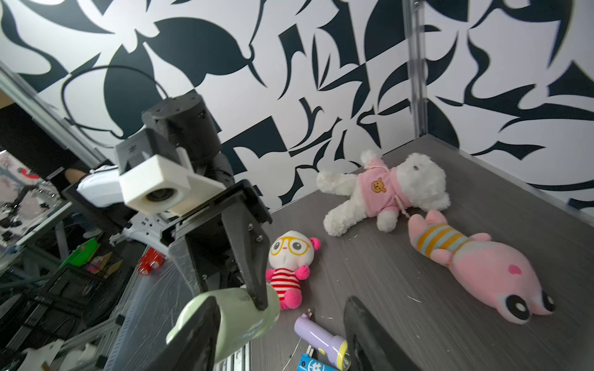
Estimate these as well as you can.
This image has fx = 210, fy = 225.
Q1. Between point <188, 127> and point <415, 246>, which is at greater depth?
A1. Point <415, 246>

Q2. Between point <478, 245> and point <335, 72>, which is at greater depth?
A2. Point <335, 72>

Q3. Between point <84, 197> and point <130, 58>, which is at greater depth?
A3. Point <130, 58>

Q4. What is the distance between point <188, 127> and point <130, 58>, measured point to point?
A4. 20.5 inches

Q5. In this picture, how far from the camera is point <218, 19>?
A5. 21.1 inches

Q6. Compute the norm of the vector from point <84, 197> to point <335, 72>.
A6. 27.3 inches

